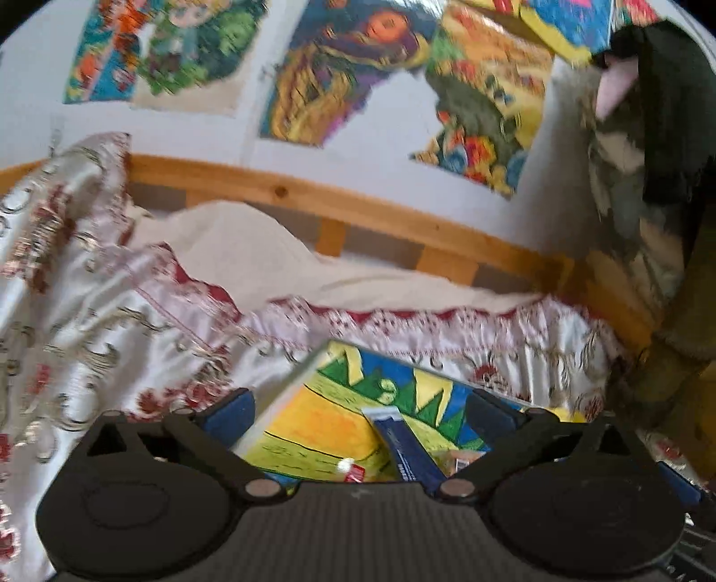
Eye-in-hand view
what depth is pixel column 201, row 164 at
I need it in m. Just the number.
0.505
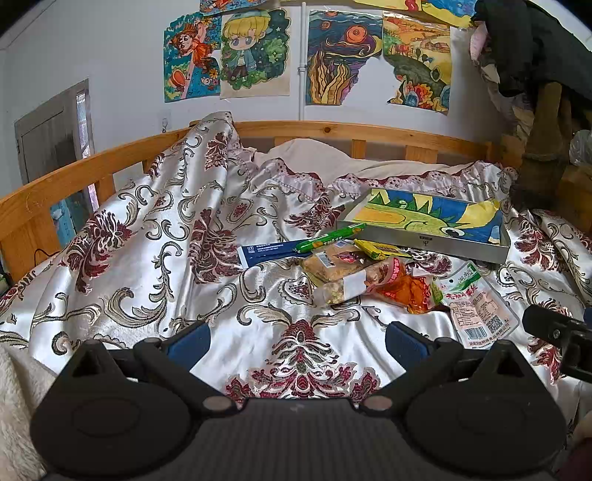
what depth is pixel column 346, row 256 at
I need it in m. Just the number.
0.413
